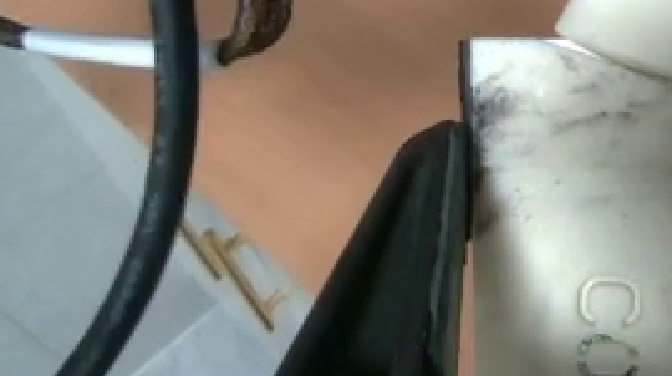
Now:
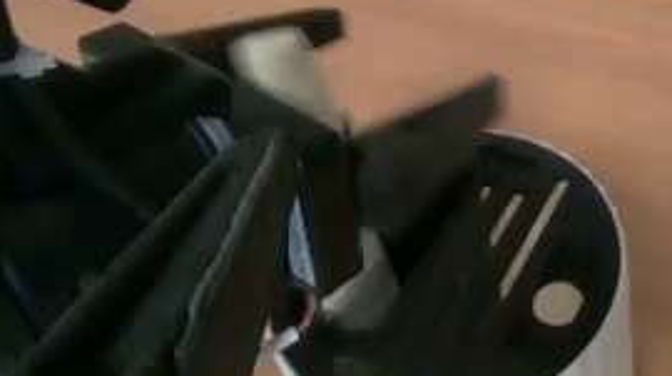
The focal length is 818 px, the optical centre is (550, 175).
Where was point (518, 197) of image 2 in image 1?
out of view
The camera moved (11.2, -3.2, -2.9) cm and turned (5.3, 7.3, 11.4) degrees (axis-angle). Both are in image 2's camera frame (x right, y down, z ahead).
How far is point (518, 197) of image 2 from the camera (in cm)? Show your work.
In image 1: out of view, so can't triangulate
Depth: about 36.0 cm
